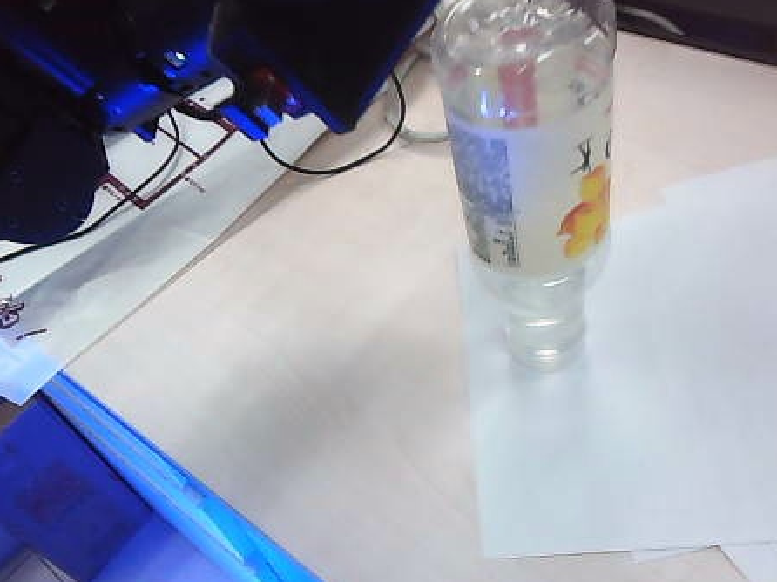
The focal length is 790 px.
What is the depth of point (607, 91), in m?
0.295
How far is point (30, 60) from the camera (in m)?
0.311
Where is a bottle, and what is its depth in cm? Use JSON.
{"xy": [525, 44], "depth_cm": 28.3}
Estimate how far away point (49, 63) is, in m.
0.314
